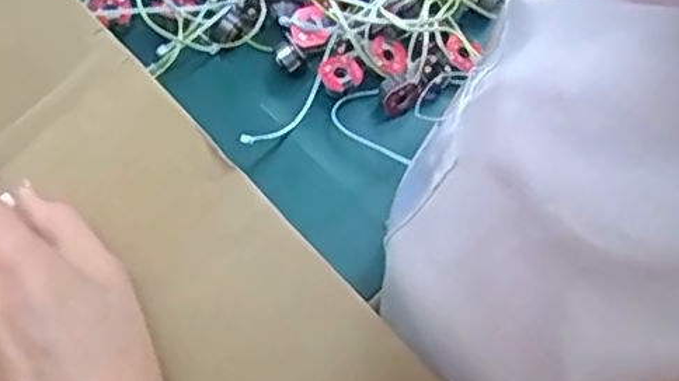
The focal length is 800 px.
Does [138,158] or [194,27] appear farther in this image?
[194,27]

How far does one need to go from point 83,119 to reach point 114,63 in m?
0.027

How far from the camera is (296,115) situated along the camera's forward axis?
386 millimetres

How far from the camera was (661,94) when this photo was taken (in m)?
0.159

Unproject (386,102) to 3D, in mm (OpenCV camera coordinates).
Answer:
(23, -42, 386)

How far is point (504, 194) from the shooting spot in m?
0.195

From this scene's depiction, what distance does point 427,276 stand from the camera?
25.3 centimetres

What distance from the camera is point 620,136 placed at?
0.535ft

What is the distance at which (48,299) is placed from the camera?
0.229m

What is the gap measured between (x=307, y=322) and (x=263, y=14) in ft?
0.620

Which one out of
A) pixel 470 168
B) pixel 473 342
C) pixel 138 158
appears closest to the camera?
pixel 470 168

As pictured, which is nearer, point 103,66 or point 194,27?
point 103,66

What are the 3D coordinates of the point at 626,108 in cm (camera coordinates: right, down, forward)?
(5.9, -1.7, 16.4)

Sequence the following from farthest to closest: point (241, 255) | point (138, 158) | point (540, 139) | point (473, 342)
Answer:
point (138, 158)
point (241, 255)
point (473, 342)
point (540, 139)

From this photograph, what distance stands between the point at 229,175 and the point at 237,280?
41 mm

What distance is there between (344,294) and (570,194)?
0.353ft

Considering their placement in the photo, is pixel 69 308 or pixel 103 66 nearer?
pixel 69 308

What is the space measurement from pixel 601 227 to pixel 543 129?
0.092ft

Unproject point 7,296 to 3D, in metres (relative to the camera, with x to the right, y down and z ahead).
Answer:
(-0.093, 0.030, 0.223)

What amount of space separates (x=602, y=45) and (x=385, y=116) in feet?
0.714

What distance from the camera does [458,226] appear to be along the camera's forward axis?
0.226 metres

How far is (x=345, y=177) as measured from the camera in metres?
0.372

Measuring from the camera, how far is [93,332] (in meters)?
0.233
